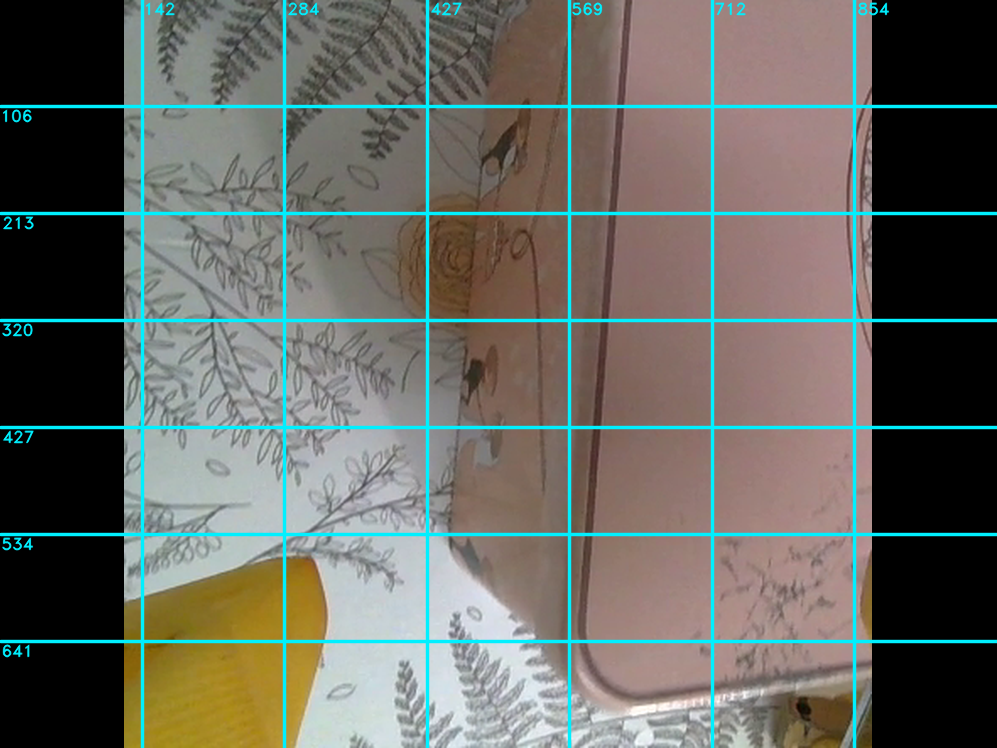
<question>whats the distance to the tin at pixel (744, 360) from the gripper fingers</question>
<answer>about 5.6 cm</answer>
